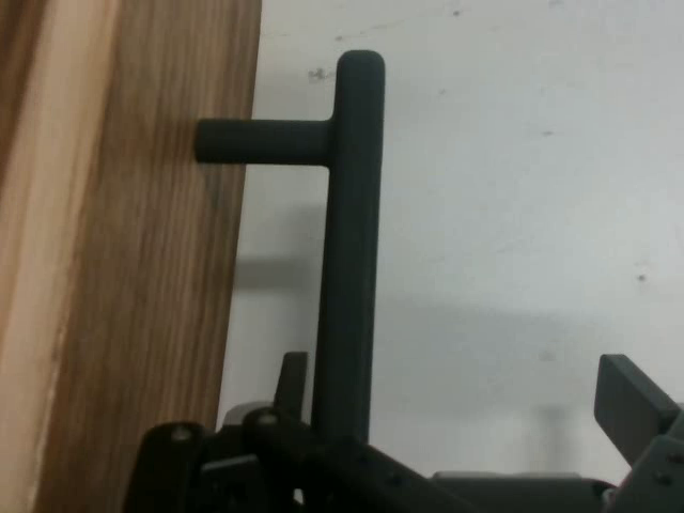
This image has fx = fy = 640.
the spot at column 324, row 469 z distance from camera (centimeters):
10.8
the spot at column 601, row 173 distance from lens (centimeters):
24.9
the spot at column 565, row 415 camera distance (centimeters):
22.4
